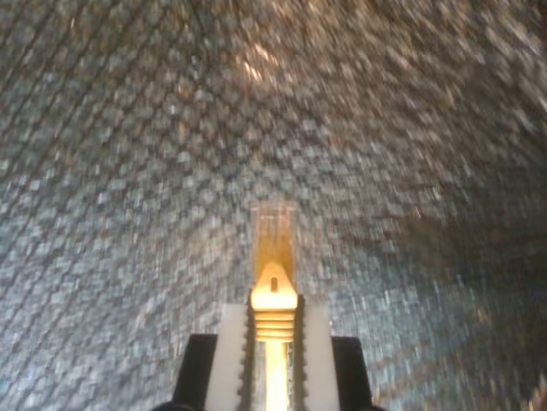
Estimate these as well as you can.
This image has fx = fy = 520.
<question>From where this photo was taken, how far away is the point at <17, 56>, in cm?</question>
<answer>20.9 cm or so.</answer>
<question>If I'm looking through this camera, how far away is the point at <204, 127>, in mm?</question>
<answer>229 mm from the camera.</answer>
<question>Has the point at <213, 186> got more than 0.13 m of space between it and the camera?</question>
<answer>Yes</answer>
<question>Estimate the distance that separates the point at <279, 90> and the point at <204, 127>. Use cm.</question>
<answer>roughly 3.7 cm</answer>
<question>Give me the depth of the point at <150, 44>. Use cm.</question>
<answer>21.5 cm from the camera.</answer>
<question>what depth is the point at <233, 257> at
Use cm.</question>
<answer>About 24.9 cm from the camera.</answer>
